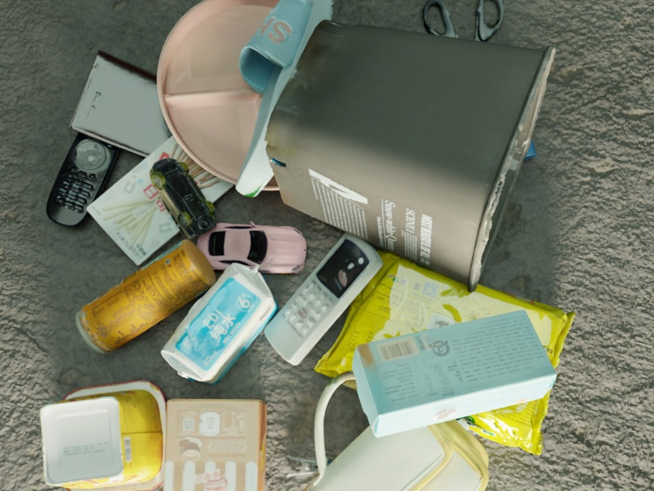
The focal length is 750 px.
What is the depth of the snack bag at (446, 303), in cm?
78.1
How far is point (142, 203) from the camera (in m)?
0.82
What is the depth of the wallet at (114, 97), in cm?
84.3
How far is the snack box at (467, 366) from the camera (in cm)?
69.5
